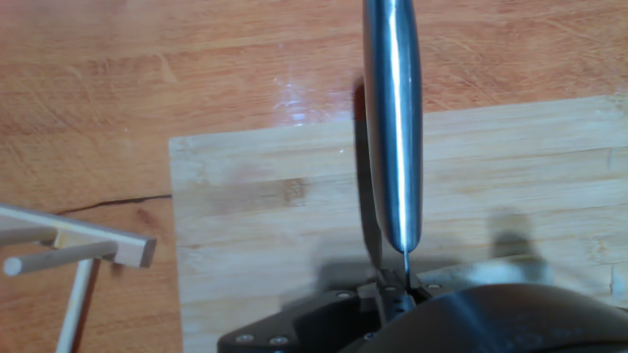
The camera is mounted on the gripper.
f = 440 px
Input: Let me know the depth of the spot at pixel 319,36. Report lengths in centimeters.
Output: 32.4
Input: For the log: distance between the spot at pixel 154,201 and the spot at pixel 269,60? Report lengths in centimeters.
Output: 13.1
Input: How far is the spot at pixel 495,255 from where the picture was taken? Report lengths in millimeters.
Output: 294
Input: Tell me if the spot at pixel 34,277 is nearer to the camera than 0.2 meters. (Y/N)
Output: N
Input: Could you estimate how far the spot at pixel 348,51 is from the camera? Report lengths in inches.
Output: 12.7
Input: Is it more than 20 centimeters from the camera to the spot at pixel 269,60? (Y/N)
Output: Y
